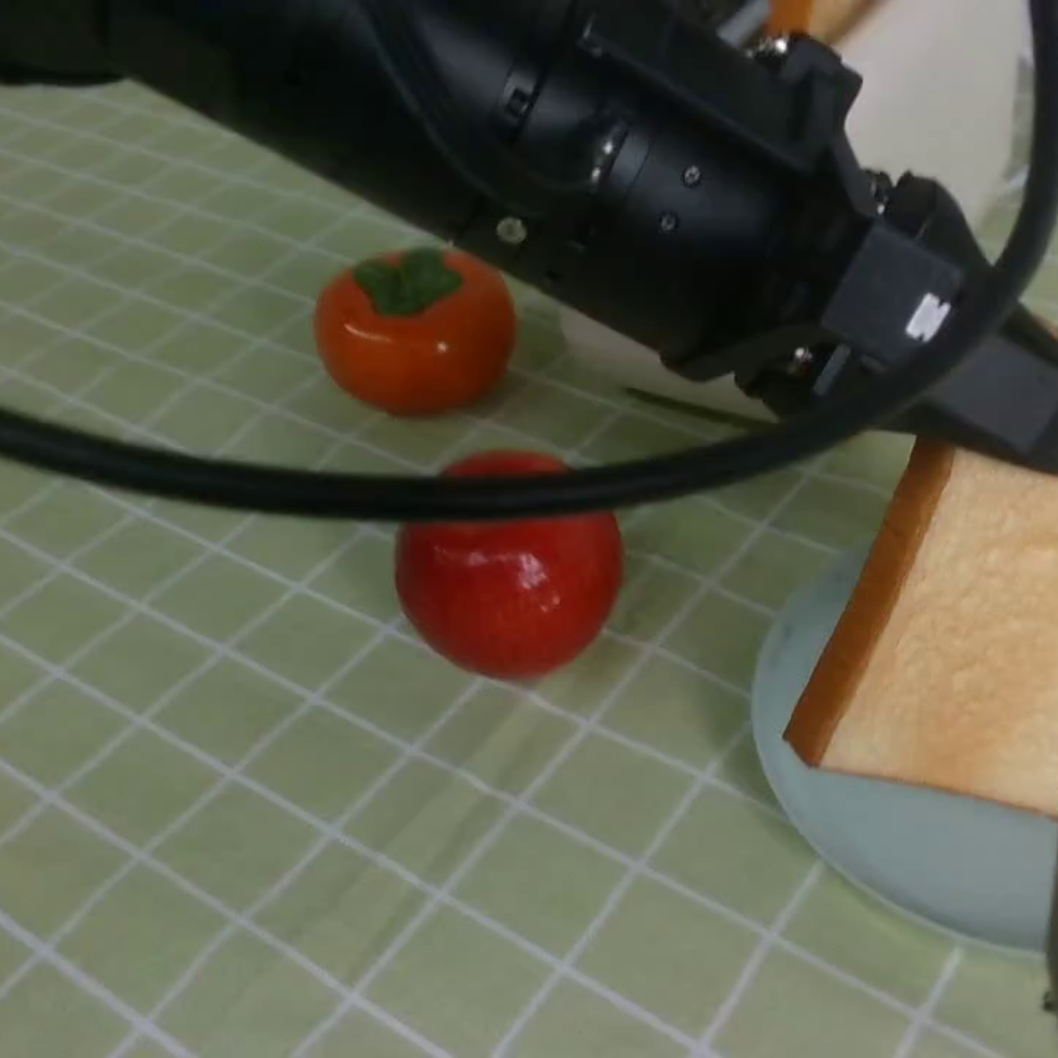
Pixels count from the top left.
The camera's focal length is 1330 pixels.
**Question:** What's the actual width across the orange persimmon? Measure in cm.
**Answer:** 8.9cm

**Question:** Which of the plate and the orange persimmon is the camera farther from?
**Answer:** the orange persimmon

